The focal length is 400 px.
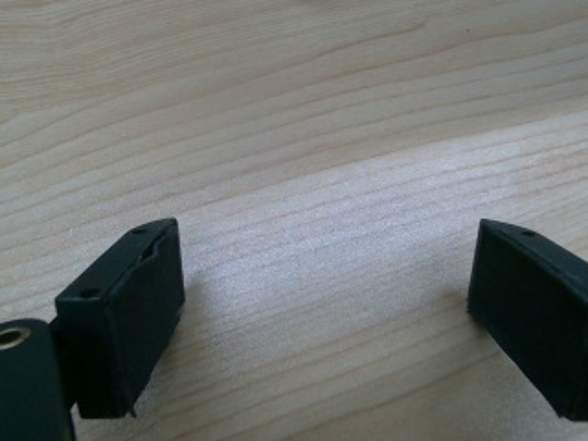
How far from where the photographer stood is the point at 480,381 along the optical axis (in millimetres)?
95

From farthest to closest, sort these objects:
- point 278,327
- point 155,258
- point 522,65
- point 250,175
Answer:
point 522,65 → point 250,175 → point 278,327 → point 155,258

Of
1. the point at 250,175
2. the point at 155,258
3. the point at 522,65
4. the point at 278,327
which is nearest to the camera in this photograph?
the point at 155,258

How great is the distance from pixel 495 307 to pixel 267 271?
5.5 centimetres

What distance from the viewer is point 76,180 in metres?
0.121

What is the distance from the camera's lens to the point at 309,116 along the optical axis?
0.135 metres

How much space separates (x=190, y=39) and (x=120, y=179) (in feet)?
0.222

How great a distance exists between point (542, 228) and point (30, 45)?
191mm

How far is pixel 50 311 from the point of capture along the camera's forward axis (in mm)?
101

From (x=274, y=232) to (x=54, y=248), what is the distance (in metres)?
0.062

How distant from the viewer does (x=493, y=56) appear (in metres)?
0.151

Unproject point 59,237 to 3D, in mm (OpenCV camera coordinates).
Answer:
(-67, 5, 112)

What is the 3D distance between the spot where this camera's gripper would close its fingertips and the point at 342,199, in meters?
0.017

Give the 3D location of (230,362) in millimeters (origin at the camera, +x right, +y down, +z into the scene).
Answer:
(-15, 35, 96)

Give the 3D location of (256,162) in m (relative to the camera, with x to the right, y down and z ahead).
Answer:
(-0.012, -0.018, 0.126)

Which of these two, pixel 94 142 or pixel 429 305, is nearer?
pixel 429 305

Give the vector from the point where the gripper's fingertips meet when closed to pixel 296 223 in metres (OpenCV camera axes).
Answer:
(-0.007, -0.007, 0.002)

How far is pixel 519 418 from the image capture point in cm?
9.1

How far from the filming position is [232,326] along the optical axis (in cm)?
10.1

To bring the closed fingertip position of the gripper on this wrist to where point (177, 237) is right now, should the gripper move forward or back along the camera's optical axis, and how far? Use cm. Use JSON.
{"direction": "back", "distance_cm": 2.6}

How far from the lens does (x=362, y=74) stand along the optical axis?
0.146 metres

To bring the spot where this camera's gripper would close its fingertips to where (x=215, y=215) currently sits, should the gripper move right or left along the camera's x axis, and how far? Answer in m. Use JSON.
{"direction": "left", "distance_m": 0.030}

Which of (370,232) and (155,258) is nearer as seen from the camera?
(155,258)

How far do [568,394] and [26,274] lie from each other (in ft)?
0.409

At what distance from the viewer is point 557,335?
2.57 inches

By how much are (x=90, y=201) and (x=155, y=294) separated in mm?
58

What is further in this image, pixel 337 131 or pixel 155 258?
pixel 337 131
